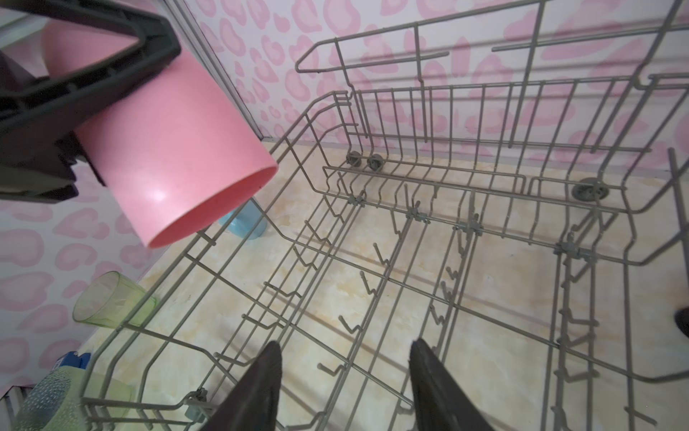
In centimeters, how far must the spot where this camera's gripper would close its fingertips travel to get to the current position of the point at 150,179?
11.2

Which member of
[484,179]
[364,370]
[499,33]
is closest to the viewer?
[364,370]

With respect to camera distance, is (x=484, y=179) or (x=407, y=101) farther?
(x=407, y=101)

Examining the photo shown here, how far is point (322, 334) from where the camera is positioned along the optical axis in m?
0.349

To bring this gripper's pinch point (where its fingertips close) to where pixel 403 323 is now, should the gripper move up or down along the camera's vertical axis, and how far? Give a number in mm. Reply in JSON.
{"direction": "down", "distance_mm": 83}

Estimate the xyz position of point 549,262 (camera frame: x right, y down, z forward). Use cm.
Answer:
(27.0, 5.5, 31.5)

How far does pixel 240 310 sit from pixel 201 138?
368 mm

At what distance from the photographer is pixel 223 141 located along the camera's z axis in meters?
0.121

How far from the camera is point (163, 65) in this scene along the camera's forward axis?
0.113m

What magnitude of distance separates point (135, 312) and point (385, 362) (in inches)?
11.75

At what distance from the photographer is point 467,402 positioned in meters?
0.064

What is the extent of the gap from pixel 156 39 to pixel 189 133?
42 mm

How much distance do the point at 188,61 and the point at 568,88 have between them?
0.465 meters

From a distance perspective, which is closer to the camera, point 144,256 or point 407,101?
point 407,101

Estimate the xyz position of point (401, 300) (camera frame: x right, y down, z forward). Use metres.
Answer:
(0.083, 0.110, 0.341)

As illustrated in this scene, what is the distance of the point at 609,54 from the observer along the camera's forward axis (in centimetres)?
30.0

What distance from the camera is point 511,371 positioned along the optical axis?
264 mm

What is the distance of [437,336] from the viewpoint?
0.991 feet

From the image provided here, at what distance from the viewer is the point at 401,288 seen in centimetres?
34.5

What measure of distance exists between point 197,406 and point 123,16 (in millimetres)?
381

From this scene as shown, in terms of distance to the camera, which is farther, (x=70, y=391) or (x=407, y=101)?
(x=407, y=101)

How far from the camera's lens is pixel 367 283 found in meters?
0.354

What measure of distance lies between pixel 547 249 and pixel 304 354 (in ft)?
1.177

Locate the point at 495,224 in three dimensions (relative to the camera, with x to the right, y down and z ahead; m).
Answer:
(0.229, 0.010, 0.363)

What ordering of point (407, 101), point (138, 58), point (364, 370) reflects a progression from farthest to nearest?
point (407, 101) > point (364, 370) > point (138, 58)

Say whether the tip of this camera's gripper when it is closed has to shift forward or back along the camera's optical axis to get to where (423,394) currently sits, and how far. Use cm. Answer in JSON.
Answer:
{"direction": "back", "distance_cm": 1.7}

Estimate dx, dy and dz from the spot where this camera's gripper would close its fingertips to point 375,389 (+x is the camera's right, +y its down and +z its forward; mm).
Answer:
(41, 144, 197)
